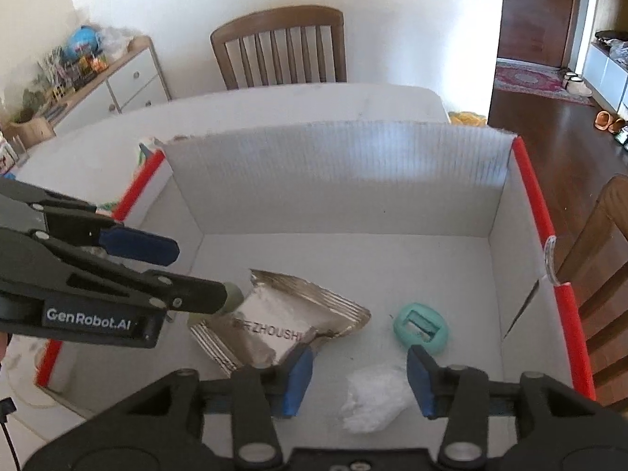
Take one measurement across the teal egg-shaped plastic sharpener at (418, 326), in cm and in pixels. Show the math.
Real span: about 3.8 cm
Opposite edges: (394, 320), (448, 335)
Apparent span = sqrt((448 - 394)^2 + (335 - 320)^2) = 56 px
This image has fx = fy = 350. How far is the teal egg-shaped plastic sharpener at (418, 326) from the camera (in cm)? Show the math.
Distance from the camera = focal length * real span / apparent span = 350 * 3.8 / 56 = 23.8 cm
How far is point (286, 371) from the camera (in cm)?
10.1
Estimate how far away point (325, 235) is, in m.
0.31
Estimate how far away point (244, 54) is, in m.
0.98
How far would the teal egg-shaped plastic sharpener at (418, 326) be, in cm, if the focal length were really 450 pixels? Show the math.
Distance from the camera = focal length * real span / apparent span = 450 * 3.8 / 56 = 30.5 cm
